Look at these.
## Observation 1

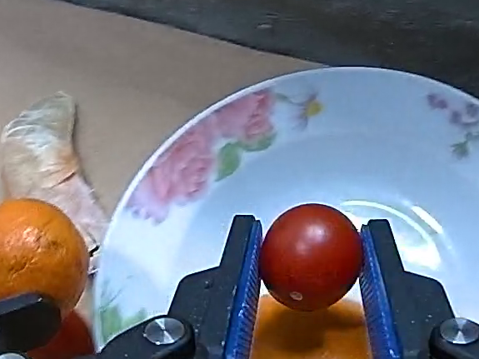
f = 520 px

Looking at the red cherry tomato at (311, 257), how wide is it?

2.2cm

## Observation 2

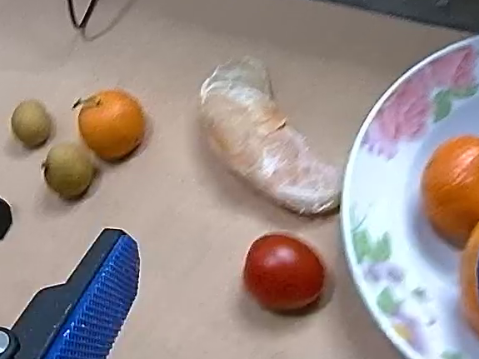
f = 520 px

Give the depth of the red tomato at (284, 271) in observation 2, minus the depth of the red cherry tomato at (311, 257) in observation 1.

8.1cm

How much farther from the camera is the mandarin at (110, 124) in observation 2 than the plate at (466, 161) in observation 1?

5.4cm

